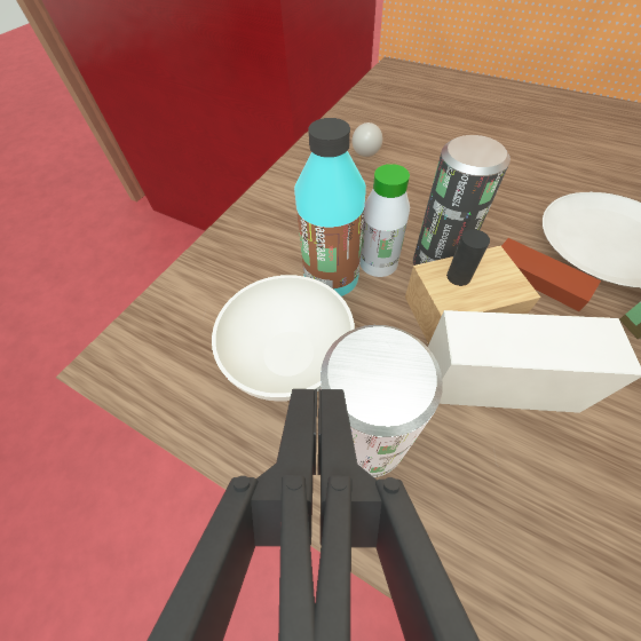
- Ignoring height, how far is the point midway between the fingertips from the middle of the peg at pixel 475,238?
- 7.8 inches
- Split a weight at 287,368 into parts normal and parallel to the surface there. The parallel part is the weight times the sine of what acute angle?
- 0 degrees
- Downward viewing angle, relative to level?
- 56 degrees
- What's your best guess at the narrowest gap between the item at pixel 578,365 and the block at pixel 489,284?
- 0.3 inches
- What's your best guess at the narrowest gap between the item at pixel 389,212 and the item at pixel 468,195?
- 0.6 inches
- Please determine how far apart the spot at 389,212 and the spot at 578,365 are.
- 7.3 inches
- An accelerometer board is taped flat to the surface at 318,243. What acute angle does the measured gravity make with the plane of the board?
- 0 degrees
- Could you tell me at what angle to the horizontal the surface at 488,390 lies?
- 90 degrees
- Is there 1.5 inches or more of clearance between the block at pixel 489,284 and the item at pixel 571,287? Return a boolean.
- false
